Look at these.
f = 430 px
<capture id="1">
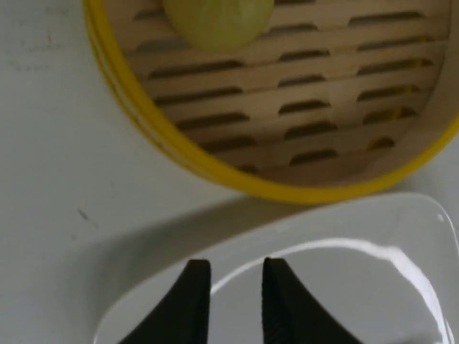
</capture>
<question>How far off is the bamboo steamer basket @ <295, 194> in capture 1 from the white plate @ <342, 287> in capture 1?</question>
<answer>103 millimeters.</answer>
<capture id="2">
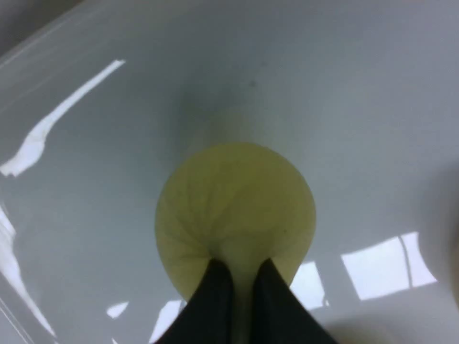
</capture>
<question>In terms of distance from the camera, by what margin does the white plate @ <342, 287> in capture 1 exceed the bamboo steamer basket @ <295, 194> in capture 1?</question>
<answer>70 millimeters.</answer>
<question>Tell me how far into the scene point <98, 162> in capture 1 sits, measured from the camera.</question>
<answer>246 millimeters.</answer>
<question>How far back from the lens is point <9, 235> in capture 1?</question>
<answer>235 millimeters.</answer>
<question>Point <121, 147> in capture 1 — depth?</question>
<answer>249 millimeters.</answer>
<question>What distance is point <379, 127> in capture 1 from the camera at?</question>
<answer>258 millimeters.</answer>
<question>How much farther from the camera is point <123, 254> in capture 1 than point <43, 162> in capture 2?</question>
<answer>96 millimeters.</answer>
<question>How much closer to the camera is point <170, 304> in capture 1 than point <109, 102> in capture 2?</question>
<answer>59 millimeters.</answer>
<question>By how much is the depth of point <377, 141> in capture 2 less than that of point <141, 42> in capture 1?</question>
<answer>63 millimeters.</answer>
